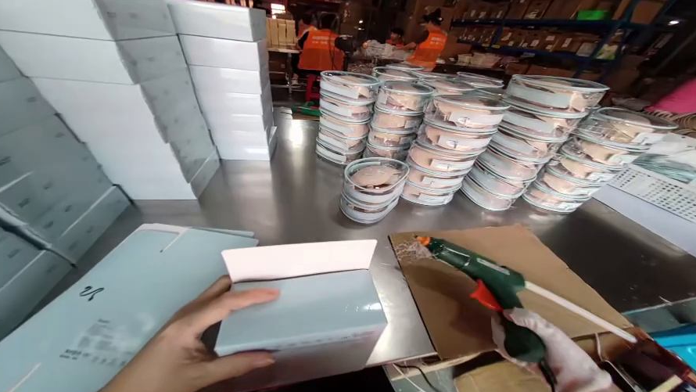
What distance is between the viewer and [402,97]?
0.51 metres

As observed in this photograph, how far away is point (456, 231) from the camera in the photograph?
22.78 inches

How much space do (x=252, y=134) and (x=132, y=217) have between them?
2.829ft

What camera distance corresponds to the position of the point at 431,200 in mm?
631

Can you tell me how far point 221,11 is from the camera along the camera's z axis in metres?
0.39

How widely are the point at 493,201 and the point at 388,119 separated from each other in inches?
15.11

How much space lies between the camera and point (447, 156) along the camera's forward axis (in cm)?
52.1

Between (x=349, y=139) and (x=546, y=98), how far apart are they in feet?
1.46

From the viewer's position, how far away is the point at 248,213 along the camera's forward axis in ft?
3.00

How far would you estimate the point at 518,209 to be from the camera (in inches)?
27.37

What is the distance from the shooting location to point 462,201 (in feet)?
2.24

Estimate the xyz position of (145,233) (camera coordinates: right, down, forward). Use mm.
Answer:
(-360, 85, 466)

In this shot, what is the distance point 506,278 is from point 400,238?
19.4cm

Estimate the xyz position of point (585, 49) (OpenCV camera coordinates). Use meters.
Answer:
(2.774, -2.253, 2.555)

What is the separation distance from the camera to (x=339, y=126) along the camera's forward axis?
657 mm

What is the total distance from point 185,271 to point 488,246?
1.805 ft

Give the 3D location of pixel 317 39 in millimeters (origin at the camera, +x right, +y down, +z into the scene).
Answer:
(-358, -2381, 2556)
